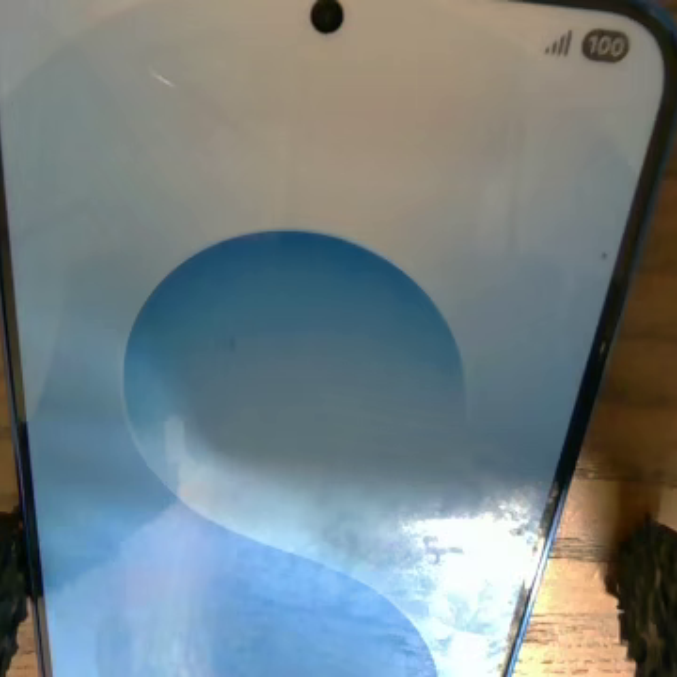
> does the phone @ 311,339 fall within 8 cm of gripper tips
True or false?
true
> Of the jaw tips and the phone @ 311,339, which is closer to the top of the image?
the phone @ 311,339
